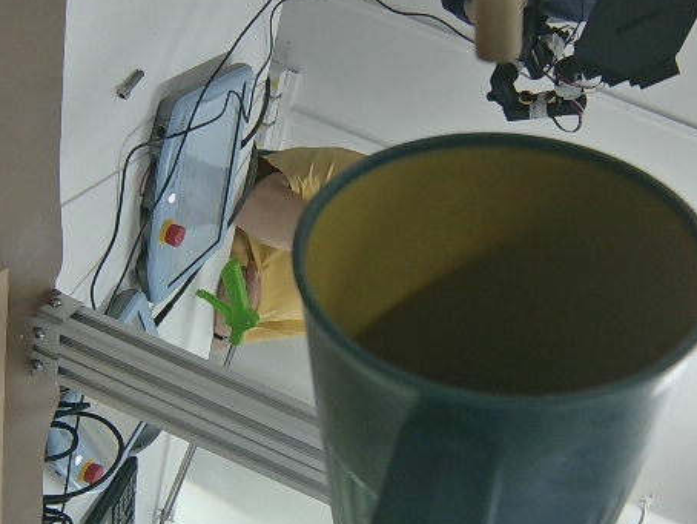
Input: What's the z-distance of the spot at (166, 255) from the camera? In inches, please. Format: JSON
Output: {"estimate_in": 37.4}
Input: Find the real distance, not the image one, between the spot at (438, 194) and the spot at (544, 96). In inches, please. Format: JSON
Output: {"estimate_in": 37.1}
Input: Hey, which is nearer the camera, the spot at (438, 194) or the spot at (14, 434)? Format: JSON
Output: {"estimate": "spot at (438, 194)"}
